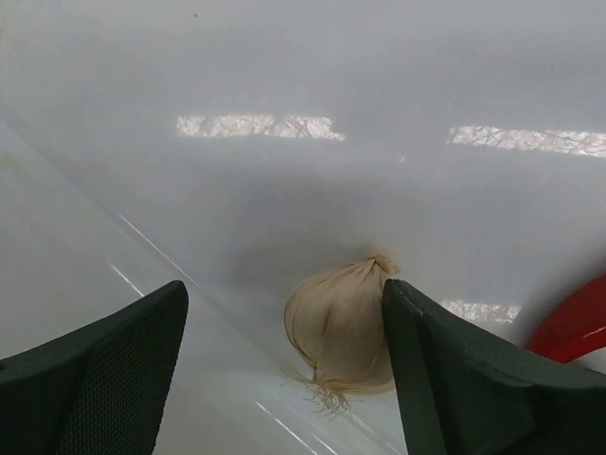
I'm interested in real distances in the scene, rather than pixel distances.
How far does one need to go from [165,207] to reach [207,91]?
5.1cm

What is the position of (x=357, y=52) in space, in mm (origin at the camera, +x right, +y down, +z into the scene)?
(20, -63, 155)

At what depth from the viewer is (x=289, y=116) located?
164mm

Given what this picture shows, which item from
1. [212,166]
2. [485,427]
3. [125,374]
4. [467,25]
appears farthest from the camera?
[212,166]

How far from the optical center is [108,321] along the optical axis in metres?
0.10

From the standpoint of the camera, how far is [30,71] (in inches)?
6.85

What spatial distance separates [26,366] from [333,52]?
0.14 meters

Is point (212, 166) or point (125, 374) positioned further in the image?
point (212, 166)

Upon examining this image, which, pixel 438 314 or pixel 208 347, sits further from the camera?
pixel 208 347

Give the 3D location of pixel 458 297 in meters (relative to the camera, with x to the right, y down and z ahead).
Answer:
(0.063, 0.028, 0.170)

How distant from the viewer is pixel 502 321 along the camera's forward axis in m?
0.17

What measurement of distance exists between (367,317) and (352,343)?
1.0cm

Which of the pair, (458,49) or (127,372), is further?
(458,49)

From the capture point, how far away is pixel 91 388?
3.19 inches

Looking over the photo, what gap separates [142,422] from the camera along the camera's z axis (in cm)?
10.7

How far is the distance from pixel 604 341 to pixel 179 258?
16.5cm

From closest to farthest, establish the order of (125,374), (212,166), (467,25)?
(125,374) → (467,25) → (212,166)

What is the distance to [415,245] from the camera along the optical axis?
0.551ft

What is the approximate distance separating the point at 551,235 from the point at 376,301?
7.3 cm

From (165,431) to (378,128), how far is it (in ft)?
0.58

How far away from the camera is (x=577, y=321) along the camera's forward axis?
0.506 feet

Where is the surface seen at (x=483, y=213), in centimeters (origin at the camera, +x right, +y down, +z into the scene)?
(6.9, -0.5, 16.1)

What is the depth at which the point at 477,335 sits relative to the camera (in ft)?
0.30
